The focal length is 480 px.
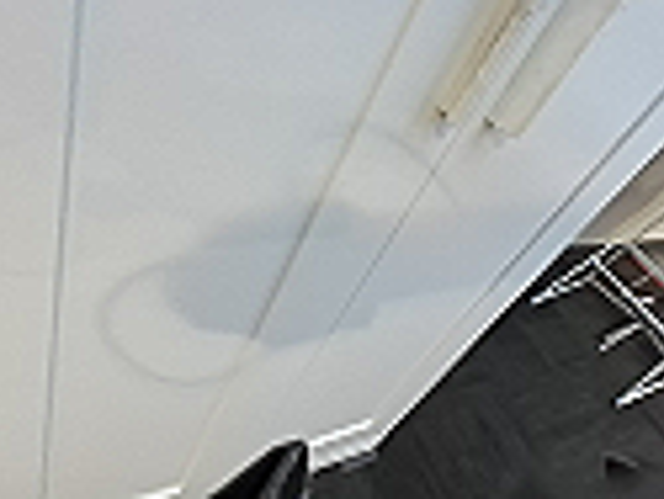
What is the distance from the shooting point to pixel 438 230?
0.542m

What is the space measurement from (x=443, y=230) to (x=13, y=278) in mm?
408

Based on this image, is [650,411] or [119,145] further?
[650,411]

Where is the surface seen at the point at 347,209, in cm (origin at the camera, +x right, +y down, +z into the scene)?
(1.6, -3.7, 44.9)

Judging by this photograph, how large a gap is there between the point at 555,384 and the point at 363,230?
4.548 feet

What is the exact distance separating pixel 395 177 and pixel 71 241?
267mm

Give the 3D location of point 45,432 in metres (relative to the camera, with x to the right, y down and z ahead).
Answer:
(-0.291, 0.187, 0.499)

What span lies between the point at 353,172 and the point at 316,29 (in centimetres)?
13.4

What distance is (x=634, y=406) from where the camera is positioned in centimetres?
162.5

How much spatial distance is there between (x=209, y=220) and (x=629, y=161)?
538 millimetres

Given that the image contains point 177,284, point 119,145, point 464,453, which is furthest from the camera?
point 464,453

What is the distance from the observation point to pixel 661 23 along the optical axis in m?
0.436

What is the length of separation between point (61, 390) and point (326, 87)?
37.2 cm

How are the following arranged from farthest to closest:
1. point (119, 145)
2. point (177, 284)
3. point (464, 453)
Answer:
point (464, 453), point (177, 284), point (119, 145)

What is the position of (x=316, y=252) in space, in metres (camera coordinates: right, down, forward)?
(-0.015, 0.003, 0.476)

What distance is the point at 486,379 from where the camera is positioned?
1.460 m

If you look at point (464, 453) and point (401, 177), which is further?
point (464, 453)

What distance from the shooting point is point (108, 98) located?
28.5 centimetres

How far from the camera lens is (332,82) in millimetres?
340

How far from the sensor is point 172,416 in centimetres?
59.6

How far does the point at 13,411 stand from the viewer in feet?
1.484

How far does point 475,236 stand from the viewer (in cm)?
58.6

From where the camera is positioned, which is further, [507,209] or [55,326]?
[507,209]
